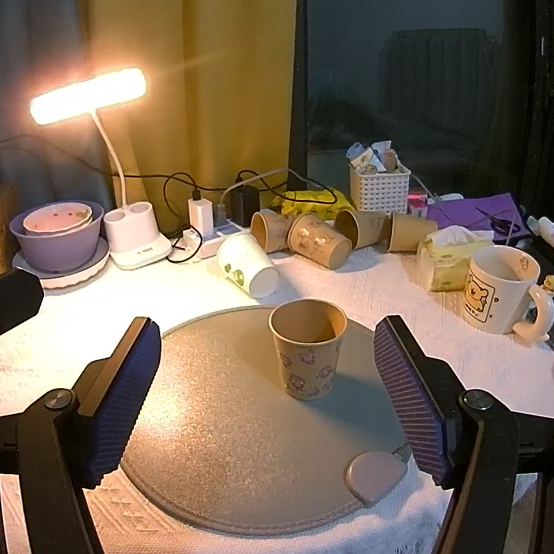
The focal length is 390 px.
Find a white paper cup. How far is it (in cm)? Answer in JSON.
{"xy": [242, 259], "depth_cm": 53.5}
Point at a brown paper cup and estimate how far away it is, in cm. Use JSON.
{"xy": [309, 328], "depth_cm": 38.3}
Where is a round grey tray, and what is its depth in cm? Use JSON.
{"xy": [228, 453], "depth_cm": 29.6}
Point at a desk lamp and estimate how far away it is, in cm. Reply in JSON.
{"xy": [137, 242], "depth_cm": 64.4}
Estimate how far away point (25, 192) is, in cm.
63.4
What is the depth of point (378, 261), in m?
0.613
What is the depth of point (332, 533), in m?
0.222
